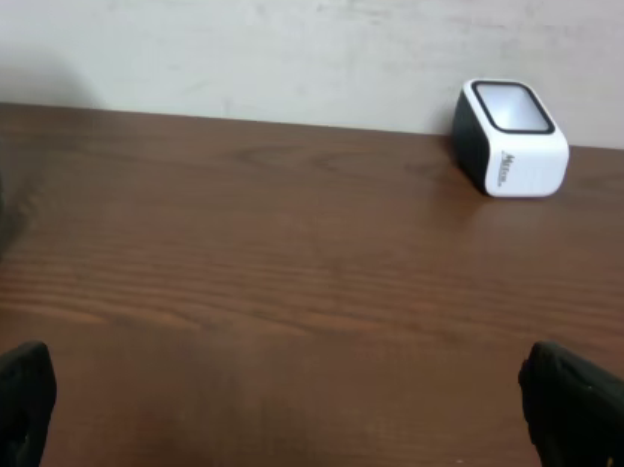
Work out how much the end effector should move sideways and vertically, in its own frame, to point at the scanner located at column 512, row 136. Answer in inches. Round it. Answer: Go 9 inches to the right and 3 inches down.
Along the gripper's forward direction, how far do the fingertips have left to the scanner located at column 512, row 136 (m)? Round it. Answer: It's 0.37 meters.
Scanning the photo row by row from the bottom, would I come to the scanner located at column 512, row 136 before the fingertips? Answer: No.
